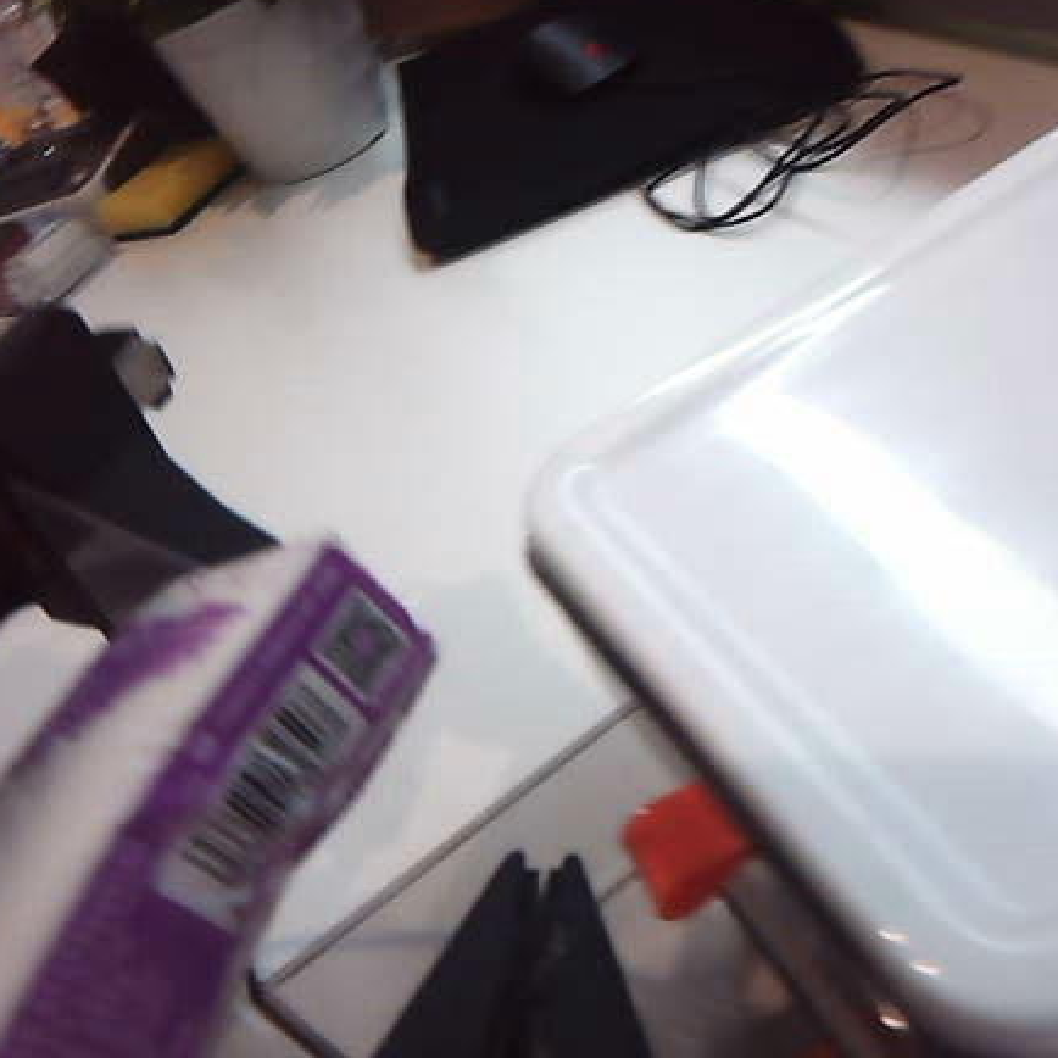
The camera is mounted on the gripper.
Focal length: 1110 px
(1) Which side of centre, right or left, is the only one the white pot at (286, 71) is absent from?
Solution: right
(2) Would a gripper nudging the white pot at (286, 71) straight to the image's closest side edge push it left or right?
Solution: left
